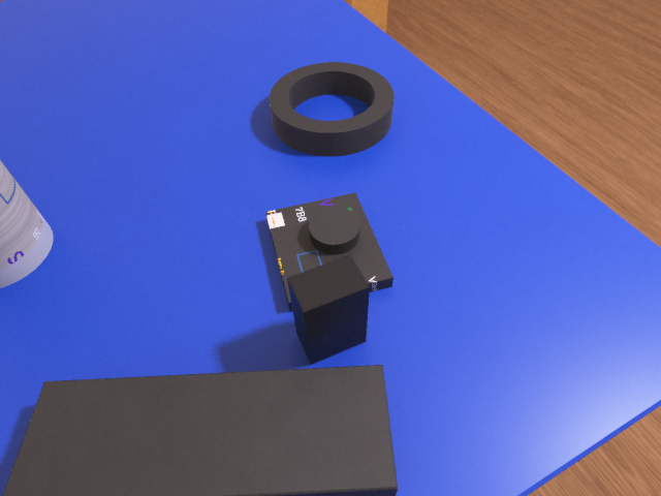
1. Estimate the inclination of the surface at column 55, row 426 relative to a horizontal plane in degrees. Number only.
0
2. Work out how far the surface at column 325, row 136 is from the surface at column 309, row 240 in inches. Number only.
4
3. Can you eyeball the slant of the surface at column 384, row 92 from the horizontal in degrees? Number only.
0
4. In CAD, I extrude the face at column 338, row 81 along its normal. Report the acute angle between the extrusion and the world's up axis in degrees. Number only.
90
